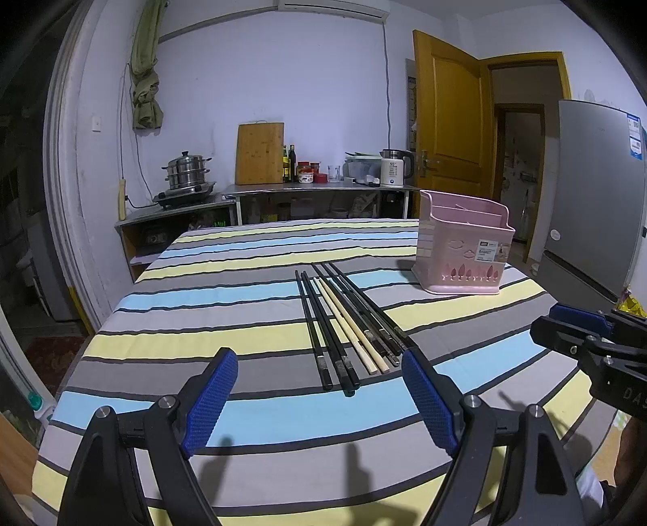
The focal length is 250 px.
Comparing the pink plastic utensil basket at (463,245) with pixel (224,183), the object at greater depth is pixel (224,183).
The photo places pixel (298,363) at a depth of 9.0 inches.
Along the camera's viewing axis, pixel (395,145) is 65.6 inches out.
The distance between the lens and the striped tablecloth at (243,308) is 12.3 inches.
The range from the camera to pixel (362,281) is 14.6 inches.
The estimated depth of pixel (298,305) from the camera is 12.5 inches.
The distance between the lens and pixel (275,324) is 11.2 inches.
